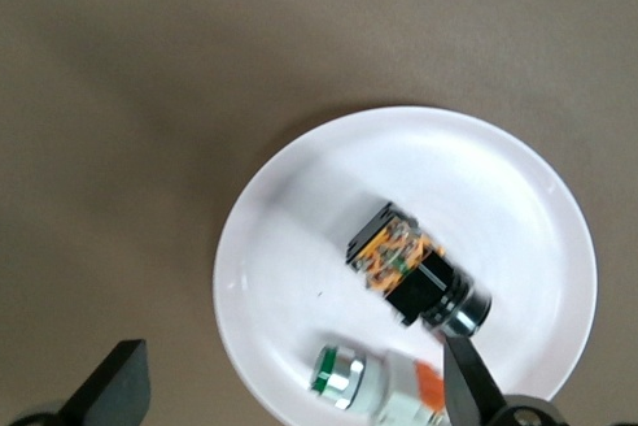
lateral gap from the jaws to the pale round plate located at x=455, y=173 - right by 0.072 metres
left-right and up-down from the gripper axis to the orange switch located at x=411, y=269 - right by 0.048 metres, then up by 0.006 metres
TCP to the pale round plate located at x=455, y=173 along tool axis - 0.080 metres
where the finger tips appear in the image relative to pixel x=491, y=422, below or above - above
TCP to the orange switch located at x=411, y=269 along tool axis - 0.059 metres
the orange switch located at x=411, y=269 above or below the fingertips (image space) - above
